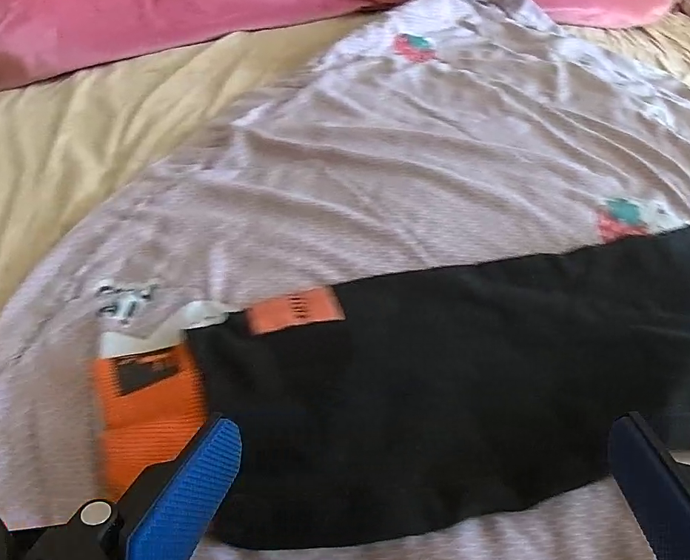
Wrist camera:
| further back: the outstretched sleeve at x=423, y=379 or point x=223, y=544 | The outstretched sleeve at x=423, y=379. |
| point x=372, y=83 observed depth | 39 centimetres. |
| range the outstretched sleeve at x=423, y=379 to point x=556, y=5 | 75 centimetres. |
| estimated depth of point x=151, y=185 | 30 centimetres. |
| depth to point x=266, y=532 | 15 centimetres. |
